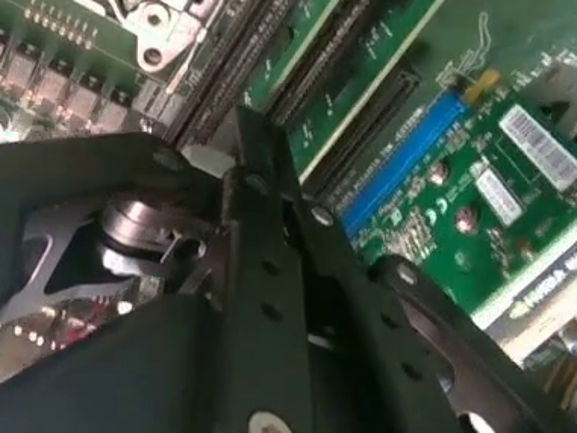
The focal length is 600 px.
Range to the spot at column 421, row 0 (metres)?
Somewhere near 0.150 m.
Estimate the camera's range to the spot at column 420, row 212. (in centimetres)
It's 18.1 cm away.
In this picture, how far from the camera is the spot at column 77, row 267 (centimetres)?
The depth is 10.5 cm.
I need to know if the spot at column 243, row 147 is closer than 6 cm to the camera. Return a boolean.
False
